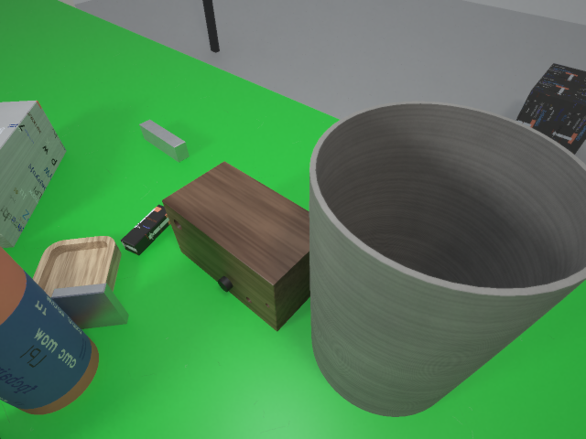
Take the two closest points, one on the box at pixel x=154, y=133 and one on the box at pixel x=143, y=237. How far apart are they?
about 9.4 cm
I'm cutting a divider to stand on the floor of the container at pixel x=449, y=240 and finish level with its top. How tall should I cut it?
about 17.8 cm
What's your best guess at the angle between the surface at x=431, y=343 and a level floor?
about 88 degrees
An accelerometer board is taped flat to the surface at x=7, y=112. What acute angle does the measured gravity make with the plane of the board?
about 90 degrees
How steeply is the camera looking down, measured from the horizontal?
about 47 degrees
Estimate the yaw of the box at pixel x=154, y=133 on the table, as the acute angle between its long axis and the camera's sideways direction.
about 42 degrees
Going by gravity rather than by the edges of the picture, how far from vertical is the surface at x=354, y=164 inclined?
about 2 degrees
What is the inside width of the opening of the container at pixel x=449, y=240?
about 12.9 cm
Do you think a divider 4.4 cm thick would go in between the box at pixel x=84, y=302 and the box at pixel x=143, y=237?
yes
